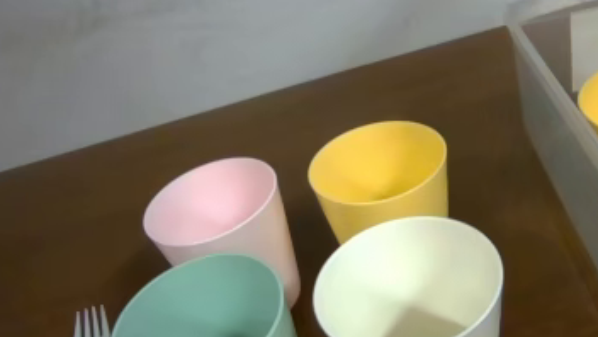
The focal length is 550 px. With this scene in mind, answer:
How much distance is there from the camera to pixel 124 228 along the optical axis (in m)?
0.481

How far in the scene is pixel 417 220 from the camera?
0.244 metres

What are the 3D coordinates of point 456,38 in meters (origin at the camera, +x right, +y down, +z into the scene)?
(0.176, -0.145, 0.609)

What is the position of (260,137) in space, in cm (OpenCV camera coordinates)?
(-3.5, -3.0, 55.0)

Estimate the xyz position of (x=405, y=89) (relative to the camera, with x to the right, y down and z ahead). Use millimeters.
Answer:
(106, -78, 547)

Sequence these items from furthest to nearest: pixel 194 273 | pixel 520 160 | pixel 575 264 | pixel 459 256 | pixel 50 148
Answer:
pixel 50 148 → pixel 520 160 → pixel 575 264 → pixel 194 273 → pixel 459 256

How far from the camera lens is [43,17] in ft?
1.887

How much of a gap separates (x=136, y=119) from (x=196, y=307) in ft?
1.301

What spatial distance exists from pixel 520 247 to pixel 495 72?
0.819 ft

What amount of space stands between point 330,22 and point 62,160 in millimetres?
326

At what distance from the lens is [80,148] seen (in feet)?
2.127

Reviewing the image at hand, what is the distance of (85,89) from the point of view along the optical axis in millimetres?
614

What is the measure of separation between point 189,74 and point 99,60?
0.288ft

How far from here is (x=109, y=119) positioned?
2.075ft

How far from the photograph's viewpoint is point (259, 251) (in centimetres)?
30.0

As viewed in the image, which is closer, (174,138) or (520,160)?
(520,160)

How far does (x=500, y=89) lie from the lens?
49.2cm

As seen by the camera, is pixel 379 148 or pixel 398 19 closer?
pixel 379 148

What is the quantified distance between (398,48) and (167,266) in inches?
13.69

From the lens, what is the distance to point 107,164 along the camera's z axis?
23.46 inches

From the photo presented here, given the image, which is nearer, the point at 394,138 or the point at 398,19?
the point at 394,138

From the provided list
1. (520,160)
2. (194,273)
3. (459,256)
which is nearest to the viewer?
(459,256)

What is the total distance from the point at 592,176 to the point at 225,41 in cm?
42.9
